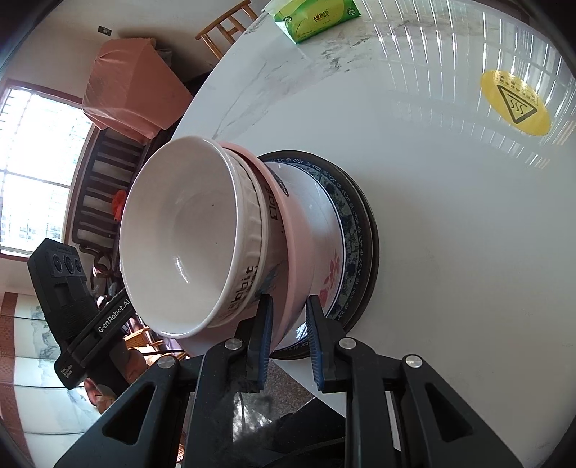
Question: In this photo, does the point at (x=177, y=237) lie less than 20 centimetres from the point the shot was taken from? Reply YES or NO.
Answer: YES

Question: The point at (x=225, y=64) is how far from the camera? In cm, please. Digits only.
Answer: 38.9

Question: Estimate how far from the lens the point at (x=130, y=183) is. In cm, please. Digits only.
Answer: 206.2

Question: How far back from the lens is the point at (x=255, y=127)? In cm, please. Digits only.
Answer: 28.5

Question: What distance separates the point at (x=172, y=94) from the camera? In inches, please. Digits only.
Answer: 58.4

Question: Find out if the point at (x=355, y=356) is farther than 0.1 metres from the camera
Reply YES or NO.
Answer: NO

